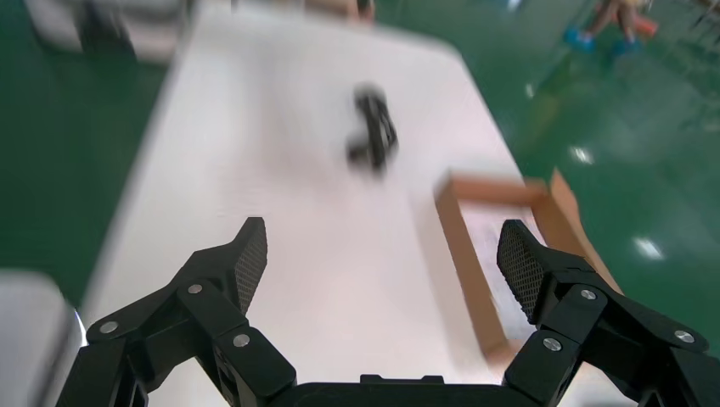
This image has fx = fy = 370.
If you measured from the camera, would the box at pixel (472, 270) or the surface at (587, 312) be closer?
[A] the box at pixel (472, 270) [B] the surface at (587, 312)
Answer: [B] the surface at (587, 312)
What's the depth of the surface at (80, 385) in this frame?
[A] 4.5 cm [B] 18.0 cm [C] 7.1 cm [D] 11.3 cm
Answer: [C] 7.1 cm
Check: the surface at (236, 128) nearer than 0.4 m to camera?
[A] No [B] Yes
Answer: [A] No
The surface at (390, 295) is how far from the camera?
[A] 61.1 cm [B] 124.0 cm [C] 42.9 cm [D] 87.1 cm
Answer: [C] 42.9 cm
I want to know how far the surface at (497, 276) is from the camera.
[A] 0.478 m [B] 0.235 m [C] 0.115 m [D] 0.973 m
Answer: [A] 0.478 m
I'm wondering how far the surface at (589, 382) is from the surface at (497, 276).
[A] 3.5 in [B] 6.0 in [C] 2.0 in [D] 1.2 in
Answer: [B] 6.0 in
